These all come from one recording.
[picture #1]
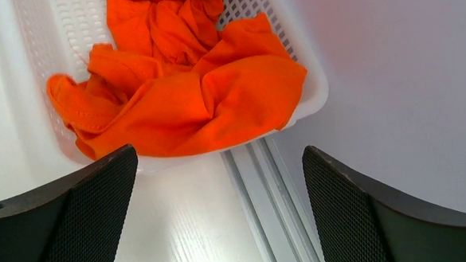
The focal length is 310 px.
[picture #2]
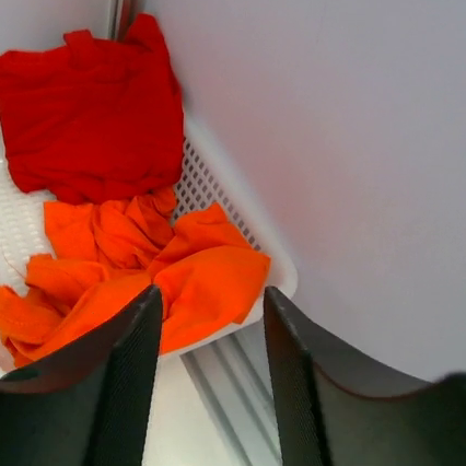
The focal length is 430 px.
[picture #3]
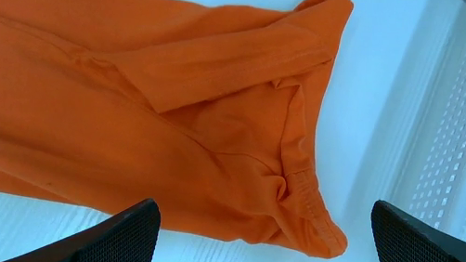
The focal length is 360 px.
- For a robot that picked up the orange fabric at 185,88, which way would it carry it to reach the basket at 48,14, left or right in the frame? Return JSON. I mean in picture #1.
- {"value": "left"}
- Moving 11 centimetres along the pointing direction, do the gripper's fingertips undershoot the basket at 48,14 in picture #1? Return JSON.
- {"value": true}
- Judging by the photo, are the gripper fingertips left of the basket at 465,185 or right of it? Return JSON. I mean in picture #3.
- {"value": "left"}
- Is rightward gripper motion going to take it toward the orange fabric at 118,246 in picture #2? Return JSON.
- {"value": false}
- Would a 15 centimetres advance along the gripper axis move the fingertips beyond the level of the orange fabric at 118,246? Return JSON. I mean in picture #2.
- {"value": false}
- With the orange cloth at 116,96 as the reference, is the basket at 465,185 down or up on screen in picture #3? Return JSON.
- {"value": "down"}
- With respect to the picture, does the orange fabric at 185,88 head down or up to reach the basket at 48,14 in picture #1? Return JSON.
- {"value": "up"}
